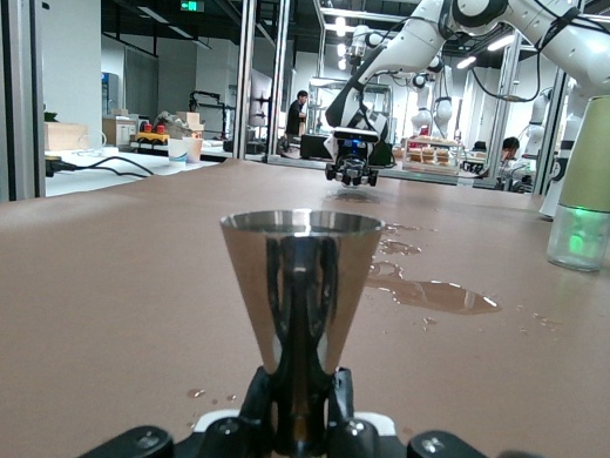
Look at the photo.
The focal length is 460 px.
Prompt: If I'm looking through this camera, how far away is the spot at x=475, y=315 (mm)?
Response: Maybe 400 mm.

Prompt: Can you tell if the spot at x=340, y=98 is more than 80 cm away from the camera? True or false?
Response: true

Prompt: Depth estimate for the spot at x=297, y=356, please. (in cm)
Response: The camera is 11.8 cm from the spot at x=297, y=356.

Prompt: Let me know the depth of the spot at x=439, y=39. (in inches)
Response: Approximately 43.3 in.

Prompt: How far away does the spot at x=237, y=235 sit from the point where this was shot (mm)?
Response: It's 111 mm away.

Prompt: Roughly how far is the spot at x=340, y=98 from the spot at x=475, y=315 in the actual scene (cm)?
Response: About 89.1 cm.

